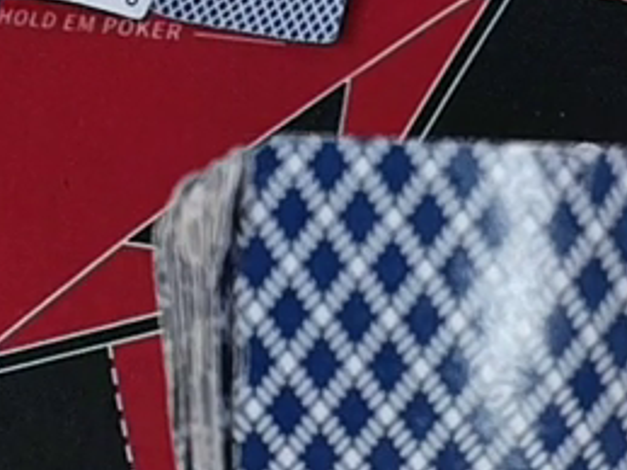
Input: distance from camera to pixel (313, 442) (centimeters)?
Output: 4.7 centimeters
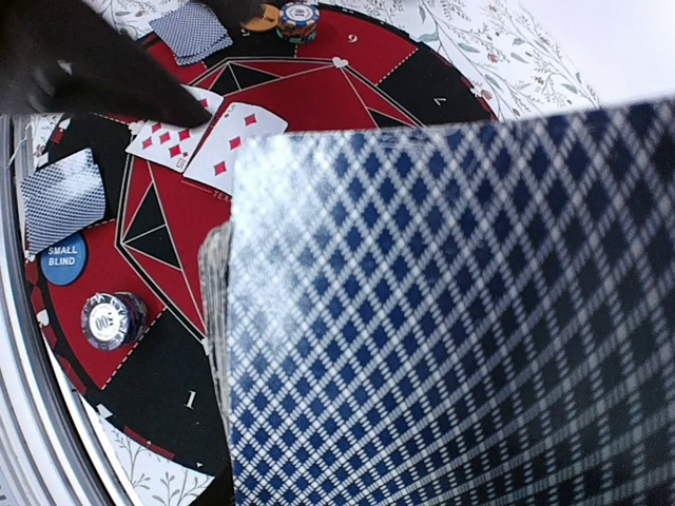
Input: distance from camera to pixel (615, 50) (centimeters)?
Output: 34.6 centimeters
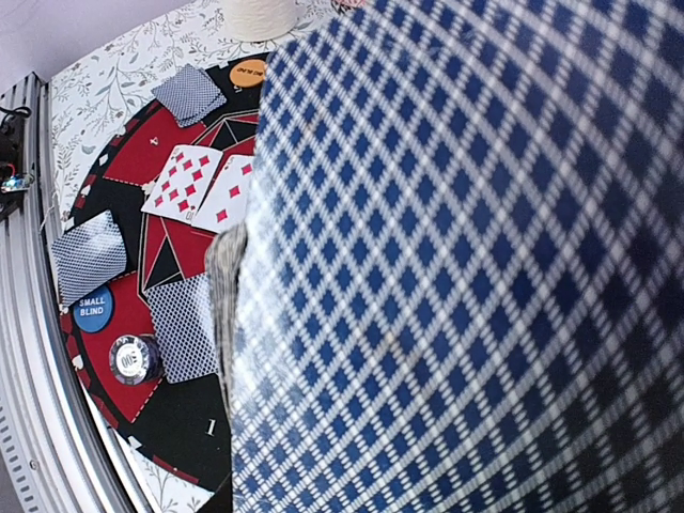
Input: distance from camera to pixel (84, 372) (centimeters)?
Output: 26.5 centimeters
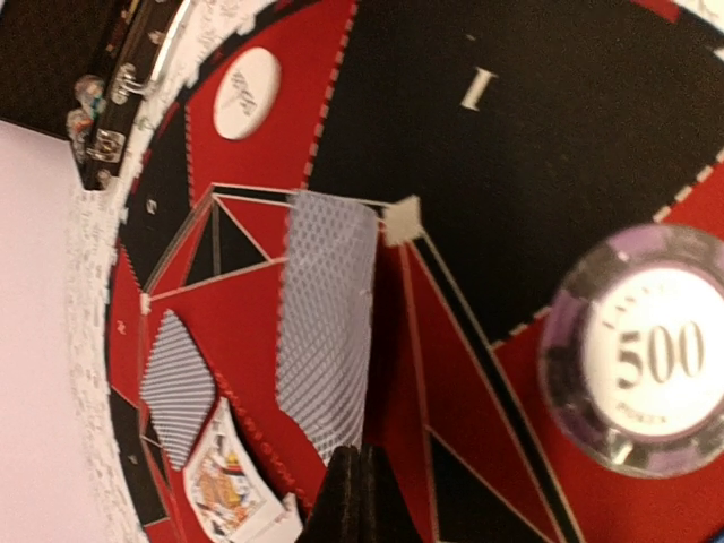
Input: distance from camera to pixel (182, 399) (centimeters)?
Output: 19.1 centimeters
